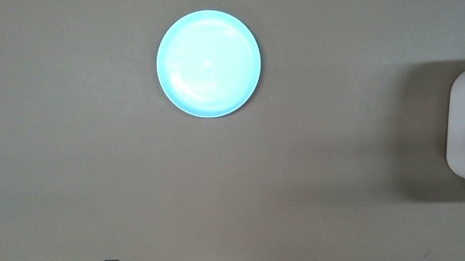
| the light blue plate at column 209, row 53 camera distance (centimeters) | 57.9 |
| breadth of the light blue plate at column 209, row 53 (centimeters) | 18.3 |
